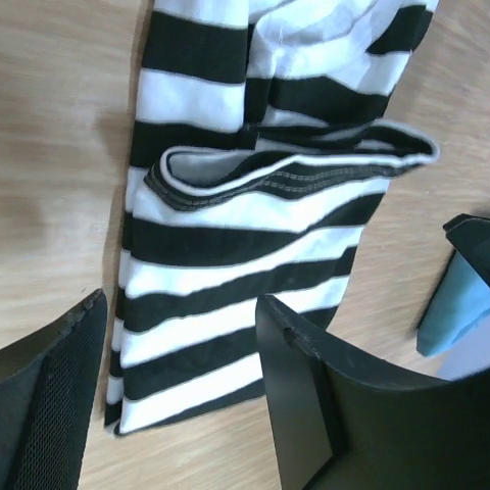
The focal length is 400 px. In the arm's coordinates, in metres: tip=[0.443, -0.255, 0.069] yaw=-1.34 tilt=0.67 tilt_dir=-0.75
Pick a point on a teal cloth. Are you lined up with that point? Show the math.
Teal cloth: at (462, 301)
Going straight down, the gripper lands at: (142, 258)
Error right in the image ≈ 0.360 m
Error up in the image ≈ -0.169 m
Image right, in the arm's axes = (cos(yaw), sin(yaw)) = (cos(-1.34), sin(-1.34)) = (0.229, -0.973)
Image up, in the arm's axes = (-sin(yaw), cos(yaw)) = (0.973, 0.229)
Move = error right * image right + error up * image up = 0.360 * (0.229, -0.973) + (-0.169) * (0.973, 0.229) = (-0.082, -0.389) m
Goal = tip + move = (0.443, -0.255) + (-0.082, -0.389) = (0.361, -0.644) m
Distance to move = sqrt((-0.082)^2 + (-0.389)^2) = 0.398 m
Lined up (within 0.02 m)? 0.398 >= 0.02, so no
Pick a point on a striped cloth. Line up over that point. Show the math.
Striped cloth: at (265, 158)
Going straight down, the gripper lands at: (142, 258)
Error right in the image ≈ 0.046 m
Error up in the image ≈ 0.042 m
Image right, in the arm's axes = (cos(yaw), sin(yaw)) = (cos(-1.34), sin(-1.34)) = (0.229, -0.973)
Image up, in the arm's axes = (-sin(yaw), cos(yaw)) = (0.973, 0.229)
Move = error right * image right + error up * image up = 0.046 * (0.229, -0.973) + 0.042 * (0.973, 0.229) = (0.051, -0.035) m
Goal = tip + move = (0.443, -0.255) + (0.051, -0.035) = (0.494, -0.290) m
Distance to move = sqrt(0.051^2 + (-0.035)^2) = 0.062 m
Already lined up (within 0.02 m)? 0.062 >= 0.02, so no
